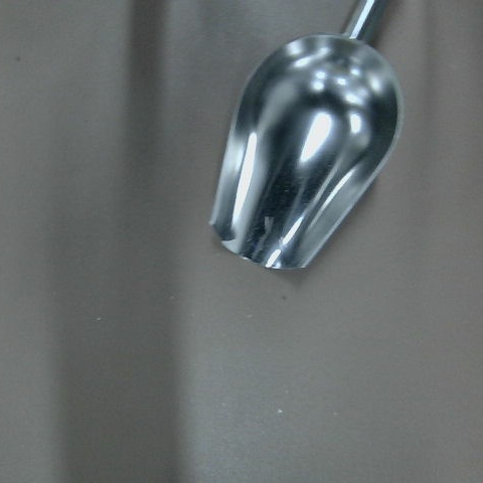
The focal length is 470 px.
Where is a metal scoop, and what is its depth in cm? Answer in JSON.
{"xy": [316, 123], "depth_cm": 28.5}
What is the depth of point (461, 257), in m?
0.32
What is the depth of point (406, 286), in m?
0.32
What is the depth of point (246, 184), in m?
0.29
